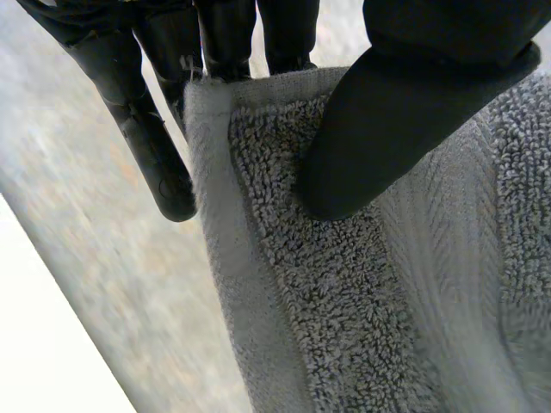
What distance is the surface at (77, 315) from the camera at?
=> About 62.9 centimetres.
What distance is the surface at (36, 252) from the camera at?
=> About 62.6 centimetres.
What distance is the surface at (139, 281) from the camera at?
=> About 65.0 centimetres.
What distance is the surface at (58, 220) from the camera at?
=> About 64.5 centimetres.
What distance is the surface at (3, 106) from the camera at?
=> About 64.7 centimetres.
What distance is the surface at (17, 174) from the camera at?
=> About 64.3 centimetres.
